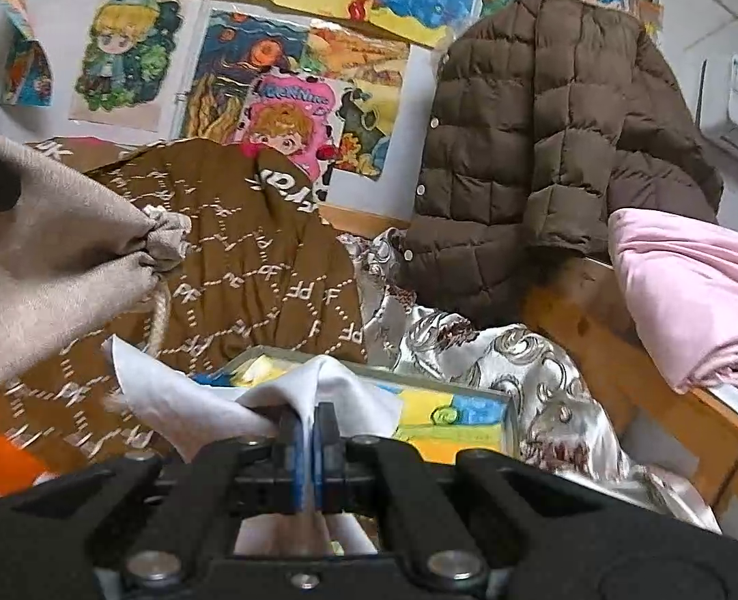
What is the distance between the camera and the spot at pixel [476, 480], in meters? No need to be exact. 0.08m
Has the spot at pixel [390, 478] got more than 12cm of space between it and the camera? No
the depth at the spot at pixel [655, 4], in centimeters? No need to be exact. 126cm
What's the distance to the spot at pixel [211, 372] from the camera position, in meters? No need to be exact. 0.67m
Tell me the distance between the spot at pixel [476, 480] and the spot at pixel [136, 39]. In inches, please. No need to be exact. 54in
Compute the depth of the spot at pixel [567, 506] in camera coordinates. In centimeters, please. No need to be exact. 8cm
